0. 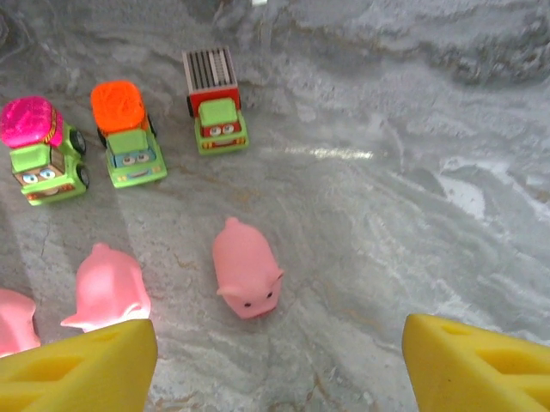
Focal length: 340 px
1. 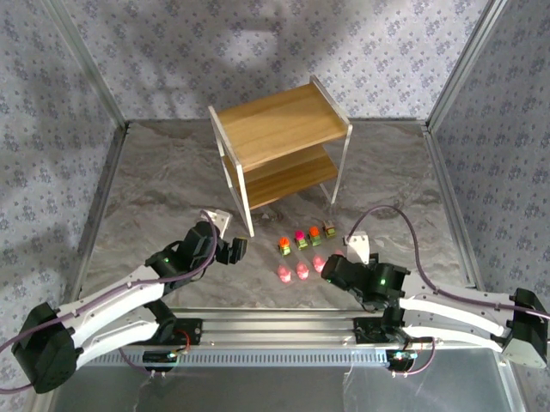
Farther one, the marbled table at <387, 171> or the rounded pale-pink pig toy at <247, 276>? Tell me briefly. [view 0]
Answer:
Looks like the marbled table.
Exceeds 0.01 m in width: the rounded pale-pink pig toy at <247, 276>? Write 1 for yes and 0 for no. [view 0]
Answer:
1
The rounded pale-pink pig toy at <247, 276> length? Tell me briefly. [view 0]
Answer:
Probably 0.045 m.
